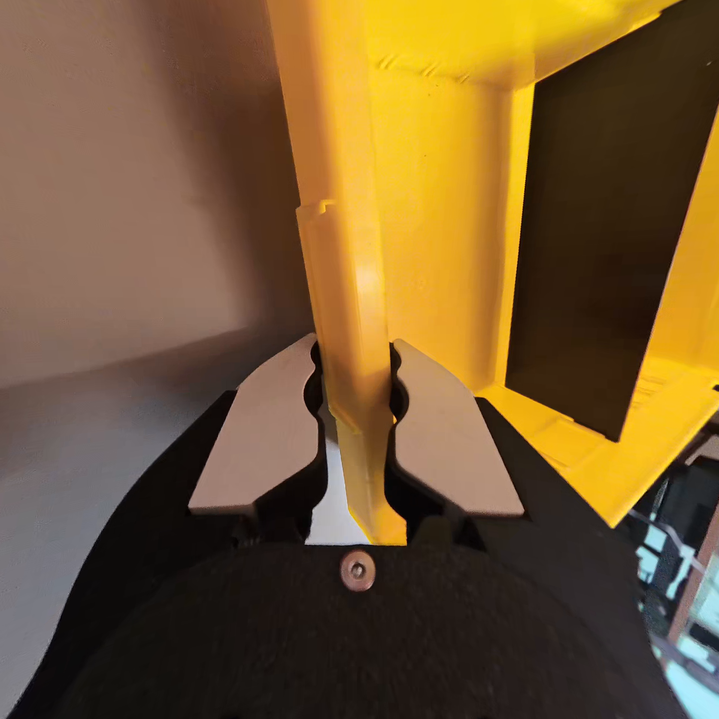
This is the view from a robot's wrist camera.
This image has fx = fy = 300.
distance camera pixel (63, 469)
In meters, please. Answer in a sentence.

From the lens, pixel (63, 469) is about 0.111m away.

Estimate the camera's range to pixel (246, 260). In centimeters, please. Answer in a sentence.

The camera is separated from pixel (246, 260) by 12.7cm.

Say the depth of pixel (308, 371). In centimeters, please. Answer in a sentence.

Looking through the camera, pixel (308, 371) is about 10.2cm away.

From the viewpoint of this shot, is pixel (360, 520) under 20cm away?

Yes

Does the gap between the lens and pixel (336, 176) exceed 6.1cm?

Yes

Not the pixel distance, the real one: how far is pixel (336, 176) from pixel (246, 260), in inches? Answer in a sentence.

The actual distance between pixel (336, 176) and pixel (246, 260) is close to 2.5in.

